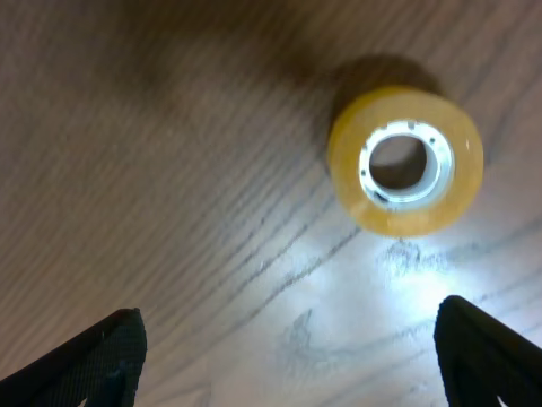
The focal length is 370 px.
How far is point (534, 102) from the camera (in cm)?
13.9
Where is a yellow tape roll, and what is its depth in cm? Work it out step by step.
Position in the image: (394, 112)
Edge pixels: (329, 162), (482, 162)
Size in the image = 482 - 329 = 153 px
Real size ~ 5.4 cm
Distance from the camera = focal length * real size / size in the image = 370 * 5.4 / 153 = 13.1 cm
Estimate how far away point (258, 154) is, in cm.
15.1
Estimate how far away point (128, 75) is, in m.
0.14
